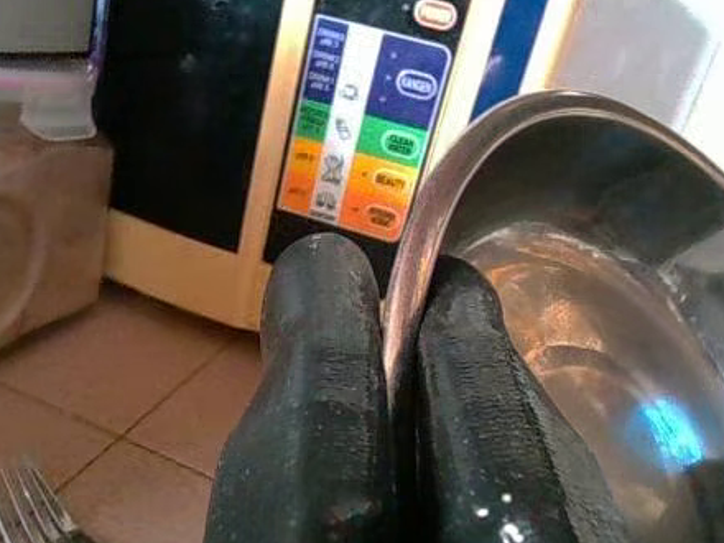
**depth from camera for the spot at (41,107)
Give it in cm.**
It's 29.3 cm away.

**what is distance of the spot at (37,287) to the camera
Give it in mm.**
About 322 mm.

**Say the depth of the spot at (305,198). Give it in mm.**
Close to 346 mm.

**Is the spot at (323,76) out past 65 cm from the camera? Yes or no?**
No.

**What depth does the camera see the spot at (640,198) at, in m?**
0.180 m.

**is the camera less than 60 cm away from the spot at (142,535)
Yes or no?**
Yes.

